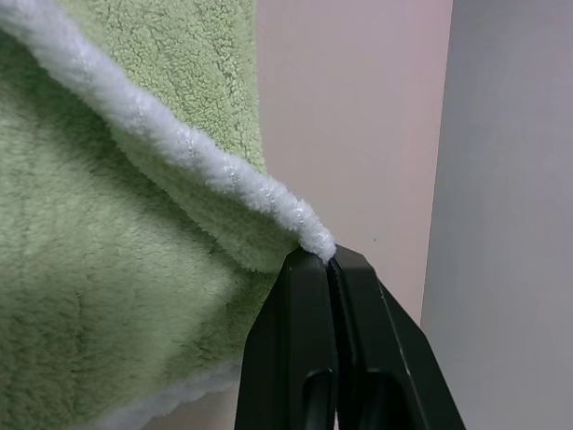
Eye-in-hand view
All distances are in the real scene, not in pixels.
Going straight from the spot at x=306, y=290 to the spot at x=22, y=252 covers 51 mm.
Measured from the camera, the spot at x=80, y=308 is 70 mm away.
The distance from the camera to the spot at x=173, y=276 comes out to 83 mm.
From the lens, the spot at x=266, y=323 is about 68 mm away.
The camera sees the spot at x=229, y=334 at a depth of 96 mm.
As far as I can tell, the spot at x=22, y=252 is 64 mm from the camera.
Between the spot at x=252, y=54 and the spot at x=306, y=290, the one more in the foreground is the spot at x=306, y=290.
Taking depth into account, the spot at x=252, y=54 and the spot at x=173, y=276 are 61 mm apart.
